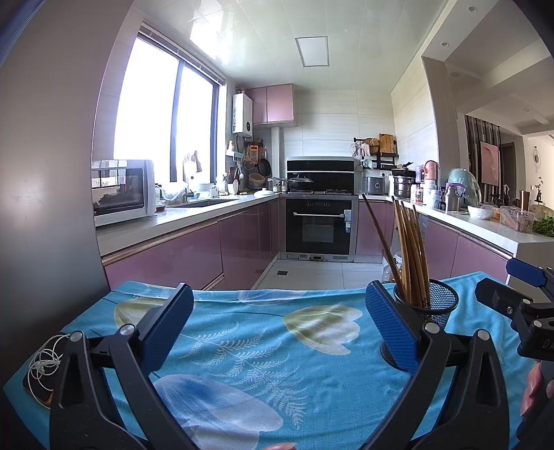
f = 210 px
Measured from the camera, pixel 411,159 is 2.04 m away.
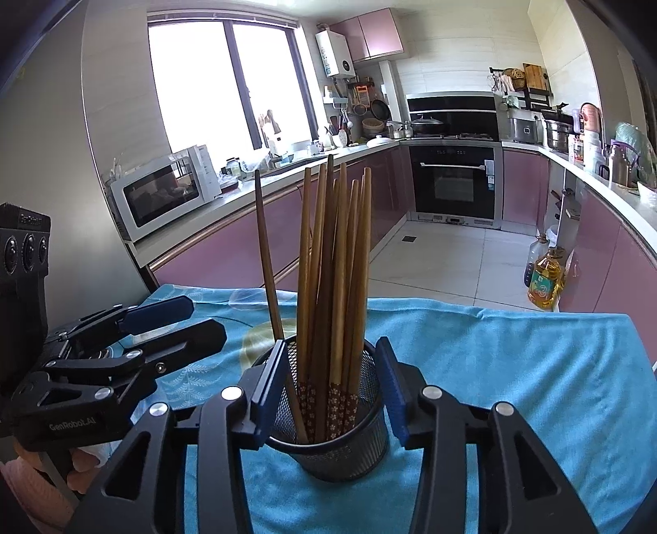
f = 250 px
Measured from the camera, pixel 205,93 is 1.14 m away.
